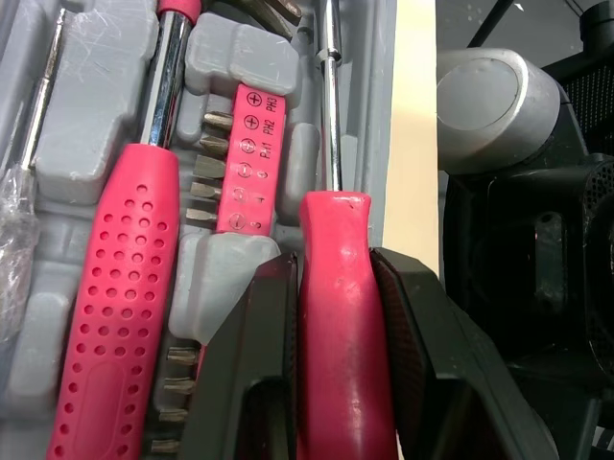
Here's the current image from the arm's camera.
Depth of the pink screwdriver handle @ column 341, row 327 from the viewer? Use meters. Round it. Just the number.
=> 0.08
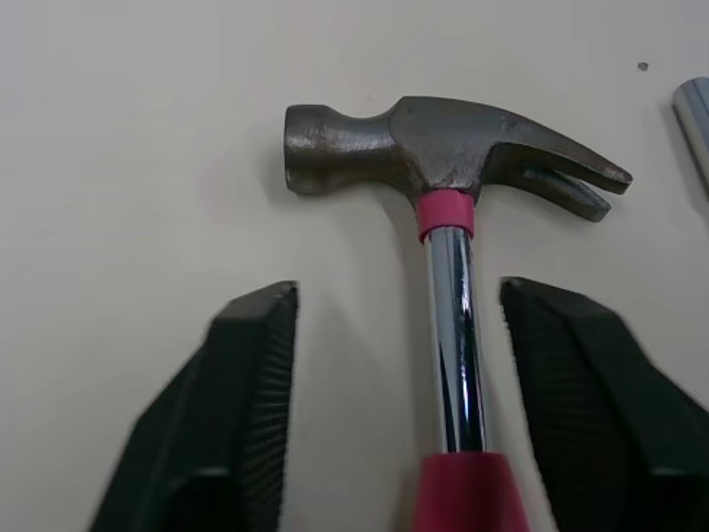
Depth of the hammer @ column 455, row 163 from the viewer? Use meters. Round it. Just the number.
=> 0.12
